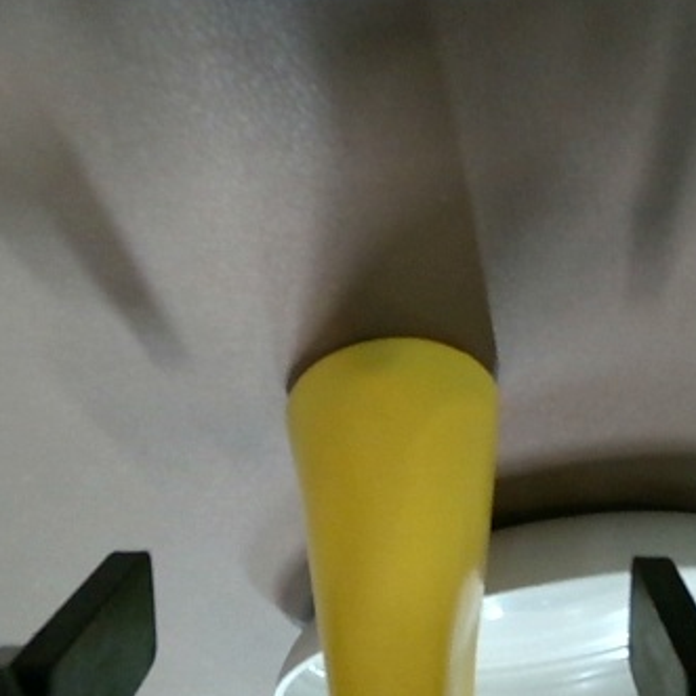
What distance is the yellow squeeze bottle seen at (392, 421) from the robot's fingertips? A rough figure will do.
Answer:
3 cm.
